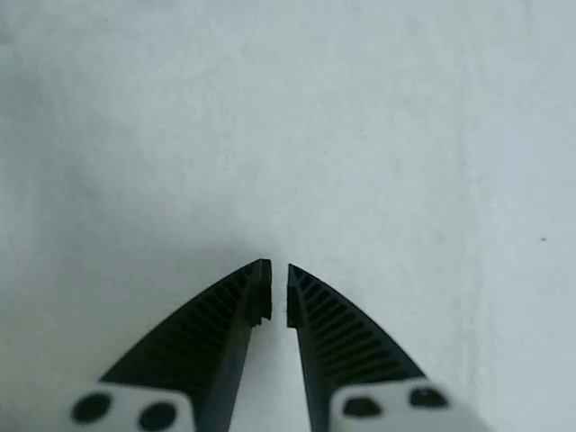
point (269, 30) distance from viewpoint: 5.6 in
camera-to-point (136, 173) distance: 5.3 in
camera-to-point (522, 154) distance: 5.6 in
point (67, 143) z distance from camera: 5.3 in
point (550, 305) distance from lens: 5.5 in
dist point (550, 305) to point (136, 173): 5.8 in
